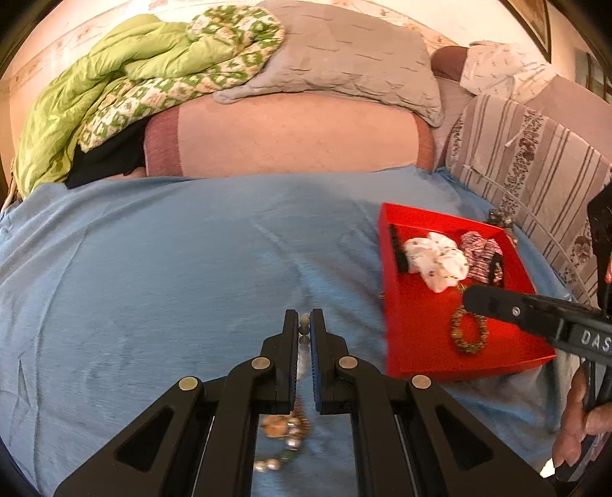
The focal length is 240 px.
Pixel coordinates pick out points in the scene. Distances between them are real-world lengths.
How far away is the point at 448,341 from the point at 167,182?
551mm

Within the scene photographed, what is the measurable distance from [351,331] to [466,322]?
0.14 m

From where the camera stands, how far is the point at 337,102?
483mm

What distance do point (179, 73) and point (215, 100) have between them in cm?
11.3

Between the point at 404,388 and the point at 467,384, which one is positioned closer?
the point at 404,388

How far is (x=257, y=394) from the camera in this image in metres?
0.07

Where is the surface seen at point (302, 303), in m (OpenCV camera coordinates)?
(-0.001, 0.050, 0.240)

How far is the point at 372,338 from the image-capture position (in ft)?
0.70

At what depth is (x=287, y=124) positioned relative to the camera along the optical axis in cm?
46.3

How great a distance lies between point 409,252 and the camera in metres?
0.26

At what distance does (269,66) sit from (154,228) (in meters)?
0.41

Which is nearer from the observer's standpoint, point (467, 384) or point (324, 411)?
point (324, 411)

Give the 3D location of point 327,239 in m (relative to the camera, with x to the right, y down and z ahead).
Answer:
(0.033, -0.021, 0.322)

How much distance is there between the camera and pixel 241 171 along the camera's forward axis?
0.48m

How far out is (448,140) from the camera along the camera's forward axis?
1.898 ft

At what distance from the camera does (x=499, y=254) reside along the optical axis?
0.870ft

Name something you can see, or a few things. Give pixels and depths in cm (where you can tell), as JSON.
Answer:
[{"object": "beaded bracelet", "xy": [304, 323]}, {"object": "leopard-print hair tie", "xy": [469, 333]}, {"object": "blue sheet", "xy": [153, 287], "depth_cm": 22.6}, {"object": "checked scrunchie", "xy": [480, 254], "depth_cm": 25.9}, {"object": "red tray", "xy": [417, 333], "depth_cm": 20.9}, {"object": "white scrunchie", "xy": [438, 262], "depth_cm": 24.8}]

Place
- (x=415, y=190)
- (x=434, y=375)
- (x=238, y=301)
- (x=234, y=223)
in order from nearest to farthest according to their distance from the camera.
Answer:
(x=434, y=375) → (x=238, y=301) → (x=234, y=223) → (x=415, y=190)
